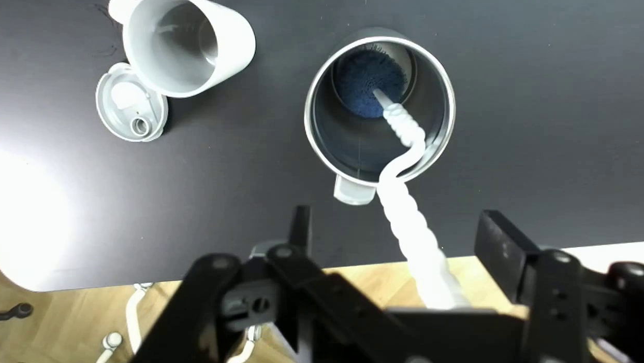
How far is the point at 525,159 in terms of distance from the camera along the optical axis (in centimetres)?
44.4

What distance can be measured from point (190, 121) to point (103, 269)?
0.284 metres

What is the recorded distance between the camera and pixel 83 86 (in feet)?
1.543

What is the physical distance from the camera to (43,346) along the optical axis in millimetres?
1760

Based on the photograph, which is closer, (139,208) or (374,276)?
(139,208)

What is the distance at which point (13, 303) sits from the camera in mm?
1685

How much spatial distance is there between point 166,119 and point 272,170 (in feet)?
0.475

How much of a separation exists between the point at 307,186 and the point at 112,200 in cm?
27.4

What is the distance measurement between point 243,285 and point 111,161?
47.3cm

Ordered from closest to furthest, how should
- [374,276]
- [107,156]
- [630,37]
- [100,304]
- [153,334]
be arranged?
1. [153,334]
2. [630,37]
3. [107,156]
4. [374,276]
5. [100,304]

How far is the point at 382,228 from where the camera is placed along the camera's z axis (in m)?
0.498

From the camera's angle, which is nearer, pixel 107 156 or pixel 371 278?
pixel 107 156

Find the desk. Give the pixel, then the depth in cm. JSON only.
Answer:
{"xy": [552, 140], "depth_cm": 43.3}

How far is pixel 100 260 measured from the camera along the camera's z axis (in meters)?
0.569

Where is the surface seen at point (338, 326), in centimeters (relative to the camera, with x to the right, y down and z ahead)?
(0.4, 3.2, 8.4)

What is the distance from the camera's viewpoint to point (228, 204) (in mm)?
511

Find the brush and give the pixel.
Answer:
(405, 218)

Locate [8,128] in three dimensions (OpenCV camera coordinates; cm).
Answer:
(-41.1, -6.9, 50.4)

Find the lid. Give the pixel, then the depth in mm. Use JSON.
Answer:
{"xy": [129, 111], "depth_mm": 463}

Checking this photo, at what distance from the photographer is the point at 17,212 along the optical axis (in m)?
0.552
